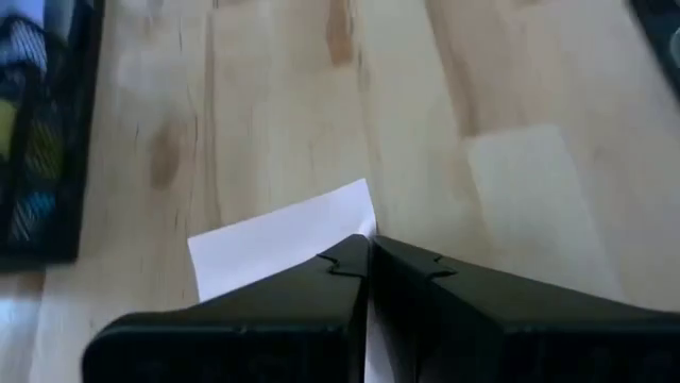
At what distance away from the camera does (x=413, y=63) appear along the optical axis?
0.588 feet

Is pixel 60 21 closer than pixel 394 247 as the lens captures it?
No

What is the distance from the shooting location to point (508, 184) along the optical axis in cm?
15.2

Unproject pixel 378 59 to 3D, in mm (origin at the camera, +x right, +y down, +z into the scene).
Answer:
(20, -72, 183)

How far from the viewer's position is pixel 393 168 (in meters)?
0.163

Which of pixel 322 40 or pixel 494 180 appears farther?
pixel 322 40

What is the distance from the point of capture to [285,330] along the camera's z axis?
0.120 ft

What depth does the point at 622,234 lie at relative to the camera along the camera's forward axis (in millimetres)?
139

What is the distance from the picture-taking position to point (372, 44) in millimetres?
187

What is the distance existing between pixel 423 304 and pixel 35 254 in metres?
0.184

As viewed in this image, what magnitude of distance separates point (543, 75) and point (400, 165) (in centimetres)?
8.3

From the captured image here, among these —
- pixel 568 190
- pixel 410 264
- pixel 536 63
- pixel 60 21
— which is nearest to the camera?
pixel 410 264

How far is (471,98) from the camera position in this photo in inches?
6.60

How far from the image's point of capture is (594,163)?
0.149m

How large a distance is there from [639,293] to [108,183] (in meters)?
0.254

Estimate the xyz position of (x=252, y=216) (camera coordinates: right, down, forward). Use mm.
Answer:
(-44, 11, 167)

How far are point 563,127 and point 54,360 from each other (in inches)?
10.33

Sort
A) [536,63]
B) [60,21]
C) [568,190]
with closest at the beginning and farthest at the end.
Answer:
[568,190] → [536,63] → [60,21]

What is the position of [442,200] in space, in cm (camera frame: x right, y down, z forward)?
(4.5, 0.3, 15.5)

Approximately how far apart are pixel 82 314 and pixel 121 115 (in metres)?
0.111

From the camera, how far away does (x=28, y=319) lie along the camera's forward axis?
0.171 meters

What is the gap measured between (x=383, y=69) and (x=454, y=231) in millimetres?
92

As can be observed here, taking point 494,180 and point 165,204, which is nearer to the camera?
point 494,180
